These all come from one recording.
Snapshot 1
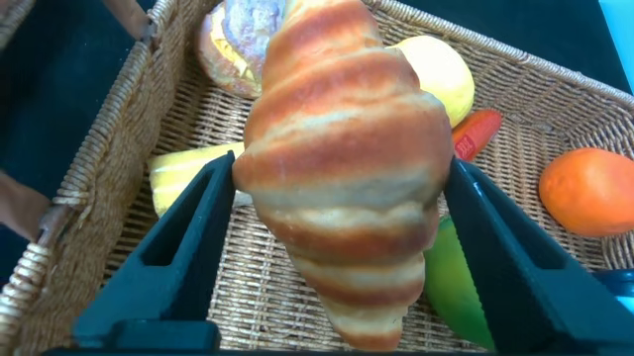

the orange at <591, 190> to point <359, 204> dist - 241 mm
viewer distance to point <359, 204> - 104 mm
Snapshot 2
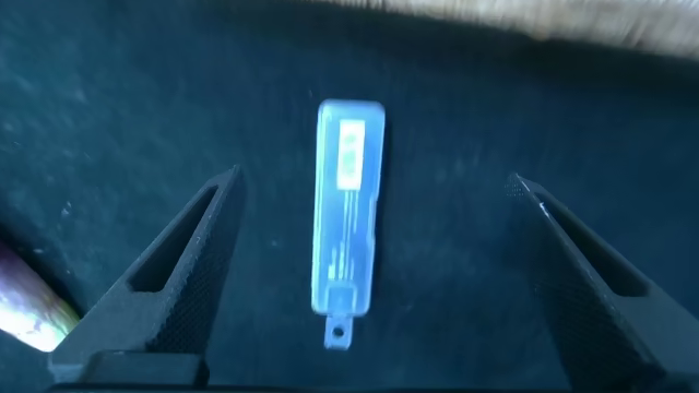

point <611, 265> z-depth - 86 mm
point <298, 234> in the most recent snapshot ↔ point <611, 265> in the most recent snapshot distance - 163 mm
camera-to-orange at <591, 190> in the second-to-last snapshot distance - 242 mm
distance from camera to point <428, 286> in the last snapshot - 225 mm
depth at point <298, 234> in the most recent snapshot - 219 mm
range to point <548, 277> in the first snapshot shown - 80 mm
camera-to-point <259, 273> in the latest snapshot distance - 227 mm
